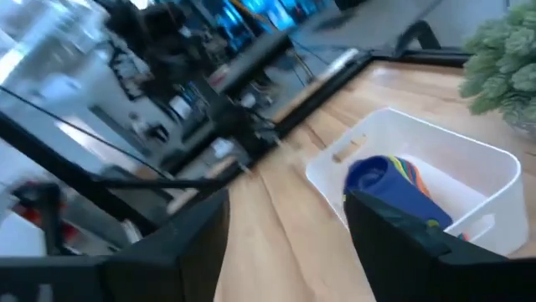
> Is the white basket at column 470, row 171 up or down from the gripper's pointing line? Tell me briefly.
The gripper should go down.
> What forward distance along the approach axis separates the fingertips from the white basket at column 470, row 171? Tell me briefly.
Roughly 14.4 cm.
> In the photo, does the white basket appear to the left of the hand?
no
